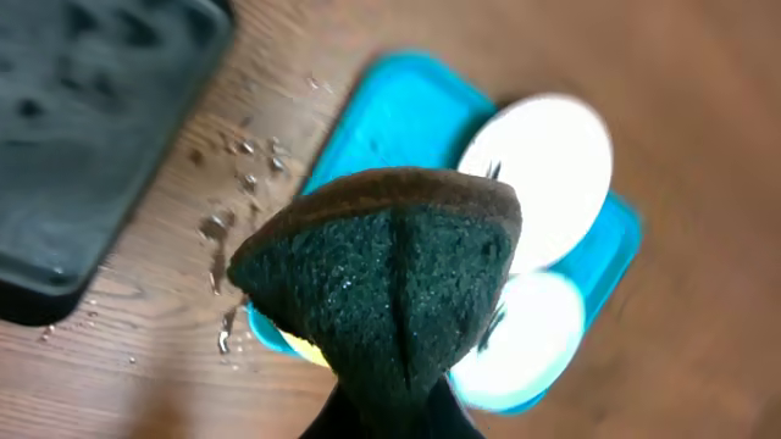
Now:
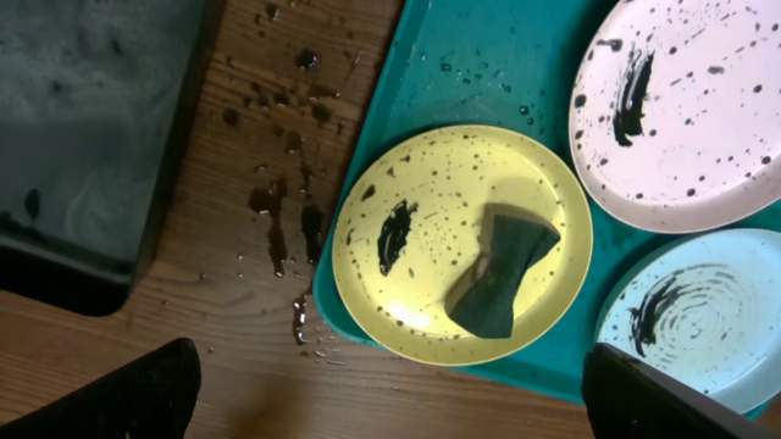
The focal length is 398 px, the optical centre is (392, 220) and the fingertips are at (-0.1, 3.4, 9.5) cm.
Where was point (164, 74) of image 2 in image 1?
[147, 115]
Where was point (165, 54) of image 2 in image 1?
[150, 99]
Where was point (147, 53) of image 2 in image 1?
[135, 95]
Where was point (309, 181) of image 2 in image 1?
[255, 215]
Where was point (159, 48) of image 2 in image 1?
[146, 93]
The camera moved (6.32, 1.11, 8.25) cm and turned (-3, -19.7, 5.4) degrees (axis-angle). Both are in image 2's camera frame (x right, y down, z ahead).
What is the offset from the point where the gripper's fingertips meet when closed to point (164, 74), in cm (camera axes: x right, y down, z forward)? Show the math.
Same point in image 1: (147, 115)
Lens distortion: small
Corrected for the turn = (147, 115) rotated by (3, 19.7, -5.4) degrees = (298, 123)
Disparity in x = 298 - 164 = 134 px
Pixels from centre = 298 - 392 = -94 px
Depth = (focal length * move right - pixels from centre * move ahead) / disparity = (398 * 6.32 - (-94) * 8.25) / 134 = (2515.36 - (-775.5)) / 134 = 3290.86 / 134 = 24.6 cm
Right of the camera ≈ -14.3 cm
Down from the camera ≈ -9.1 cm
From the fingertips = (right, down, depth) - fingertips = (-14.3, -9.1, 24.6) - (-0.1, 3.4, 9.5) = (-14.2, -12.5, 15.1) cm
Between the fingers? no
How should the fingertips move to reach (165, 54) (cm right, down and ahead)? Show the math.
Same point in image 1: (150, 99)
Lens distortion: small
Corrected for the turn = (150, 99) rotated by (3, 19.7, -5.4) degrees = (299, 108)
Disparity in x = 299 - 165 = 134 px
Pixels from centre = 299 - 392 = -93 px
Depth = (focal length * move right - pixels from centre * move ahead) / disparity = (398 * 6.32 - (-93) * 8.25) / 134 = (2515.36 - (-767.25)) / 134 = 3282.61 / 134 = 24.5 cm
Right of the camera ≈ -14.1 cm
Down from the camera ≈ -10.4 cm
From the fingertips = (right, down, depth) - fingertips = (-14.1, -10.4, 24.5) - (-0.1, 3.4, 9.5) = (-14.0, -13.8, 15.0) cm
Between the fingers? no
